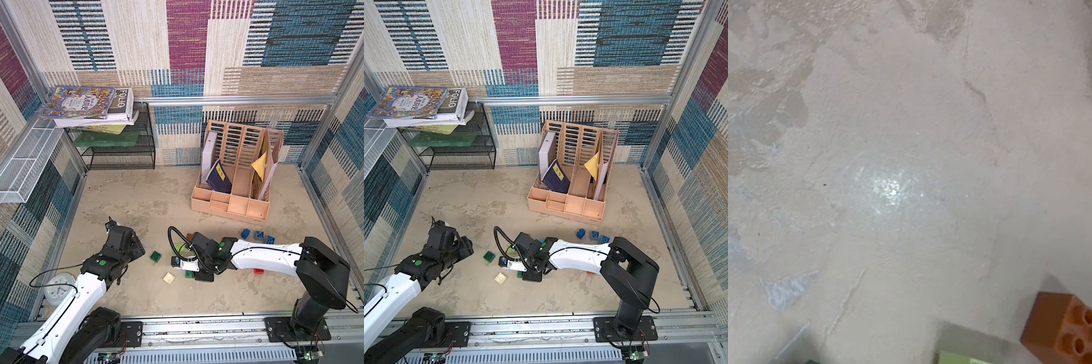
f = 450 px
### Identify whichever of the surface at column 926, row 213 and the surface at column 1090, row 88 lies farther from the camera.
The surface at column 1090, row 88 is the farther one.

### Is the surface at column 758, row 249 further away from the camera than the surface at column 845, row 20? (Y/N)
N

### Is the distance from the camera to the surface at column 1063, row 44 greater than the distance to the surface at column 919, row 326? (Y/N)
Y

### Depth reading at the surface at column 914, row 229?
25.0 cm.

### Measure how far the surface at column 919, row 326 and the surface at column 845, row 20 are from each other.
Around 15.1 cm.

